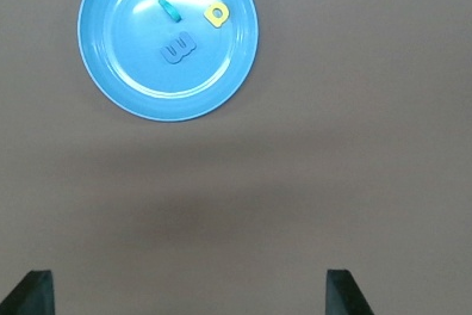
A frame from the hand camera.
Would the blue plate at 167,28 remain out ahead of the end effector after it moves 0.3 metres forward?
Yes.
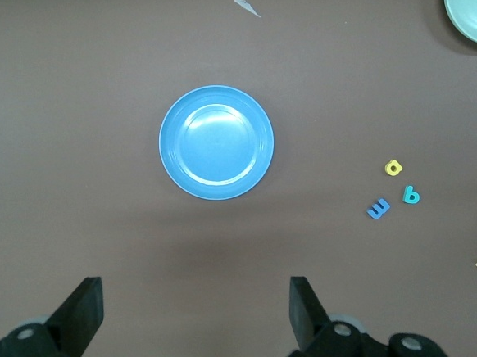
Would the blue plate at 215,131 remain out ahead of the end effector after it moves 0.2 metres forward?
Yes.
